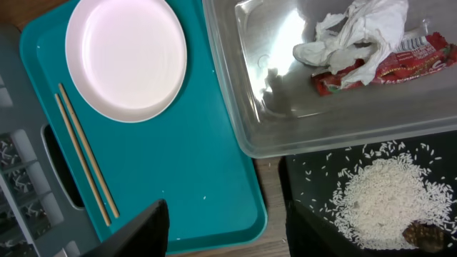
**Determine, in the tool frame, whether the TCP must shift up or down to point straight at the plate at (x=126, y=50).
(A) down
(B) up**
B

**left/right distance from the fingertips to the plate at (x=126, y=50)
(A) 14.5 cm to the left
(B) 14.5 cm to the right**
A

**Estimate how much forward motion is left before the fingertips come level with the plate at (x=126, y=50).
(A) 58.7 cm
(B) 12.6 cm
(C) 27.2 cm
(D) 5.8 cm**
C

